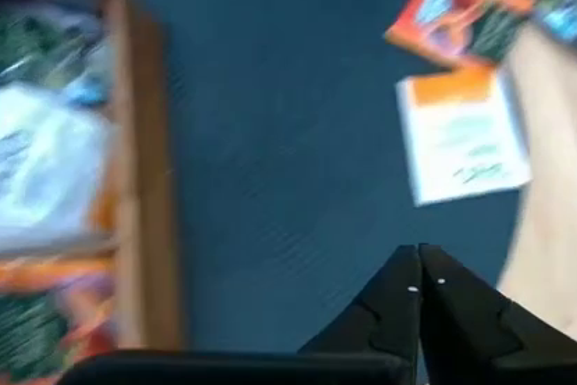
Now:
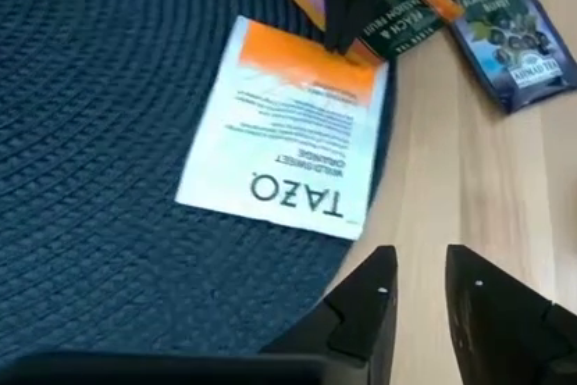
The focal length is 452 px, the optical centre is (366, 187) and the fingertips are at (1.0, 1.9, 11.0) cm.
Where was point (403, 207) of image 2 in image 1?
[545, 152]
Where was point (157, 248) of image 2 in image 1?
[422, 230]
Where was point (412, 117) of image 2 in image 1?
[527, 92]
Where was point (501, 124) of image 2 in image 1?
out of view
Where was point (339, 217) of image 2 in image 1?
[510, 175]
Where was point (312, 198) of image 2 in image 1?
[489, 172]
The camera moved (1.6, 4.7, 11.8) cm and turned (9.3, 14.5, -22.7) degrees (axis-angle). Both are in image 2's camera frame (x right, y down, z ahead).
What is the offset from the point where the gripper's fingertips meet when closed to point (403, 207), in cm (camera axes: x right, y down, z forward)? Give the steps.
Match in image 1: (545, 152)
Lens distortion: small
With the camera's turn undone = (545, 152) rotated by (-9.3, -14.5, 22.7) degrees = (412, 270)
Shift in y = 270 − 207 = 63 px
Pixels from centre = 270 − 187 = 83 px
Depth = (focal length × move down − pixels from centre × move ahead) / shift = (452 × 4.7 − 83 × 11.8) / 63 = (2124.4 − 979.4) / 63 = 1145 / 63 = 18.2 cm
Right of the camera = (x − centre x) × depth / focal length = (403 − 366) × 18.2 / 452 = 1.5 cm
Down from the camera = (y − centre y) × depth / focal length = (207 − 187) × 18.2 / 452 = 0.8 cm
Offset = (right, down, depth) − fingertips = (1.5, 0.8, 18.2) − (1.0, 1.9, 11.0) = (0.5, -1.1, 7.2) cm
Between the fingers? no
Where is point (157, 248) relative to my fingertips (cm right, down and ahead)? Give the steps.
Match in image 1: (422, 230)
Lens distortion: small
With the camera's turn undone = (422, 230) rotated by (-9.3, -14.5, 22.7) degrees = (273, 301)
Shift in x = 273 − 157 = 116 px
Pixels from centre = 273 − 366 = -93 px
Depth = (focal length × move right − pixels from centre × move ahead) / shift = (452 × 1.6 − (-93) × 11.8) / 116 = (723.2 − (-1097.4)) / 116 = 1820.6 / 116 = 15.7 cm
Right of the camera = (x − centre x) × depth / focal length = (157 − 366) × 15.7 / 452 = -7.3 cm
Down from the camera = (y − centre y) × depth / focal length = (248 − 187) × 15.7 / 452 = 2.1 cm
Offset = (right, down, depth) − fingertips = (-7.3, 2.1, 15.7) − (1.0, 1.9, 11.0) = (-8.3, 0.2, 4.7) cm
Between the fingers? no
